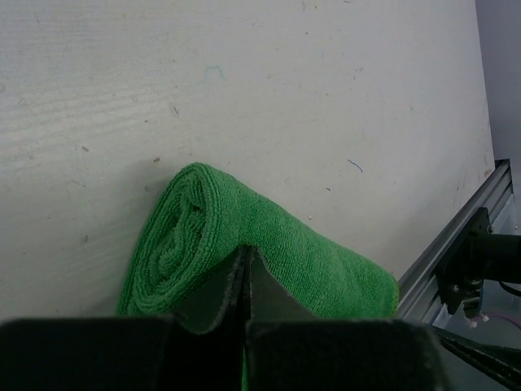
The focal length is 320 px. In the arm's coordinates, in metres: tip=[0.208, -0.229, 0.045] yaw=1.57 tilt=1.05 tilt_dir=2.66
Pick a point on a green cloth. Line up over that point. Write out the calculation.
Green cloth: pixel (207, 213)
Where the gripper would land: (205, 243)
Gap right in the image: about -0.025 m
Gap up in the image: about 0.017 m
Image right, in the arm's axes = (cos(yaw), sin(yaw)) = (cos(1.57), sin(1.57)) = (0.001, 1.000)
Image up, in the arm's axes = (-sin(yaw), cos(yaw)) = (-1.000, 0.001)
Move = gap right * image right + gap up * image up = -0.025 * (0.001, 1.000) + 0.017 * (-1.000, 0.001) = (-0.017, -0.025) m
Target = tip + move = (0.208, -0.229) + (-0.017, -0.025) = (0.191, -0.254) m
Distance to move = sqrt((-0.017)^2 + (-0.025)^2) = 0.030 m
Lined up to begin with (within 0.02 m)? 0.030 >= 0.02, so no
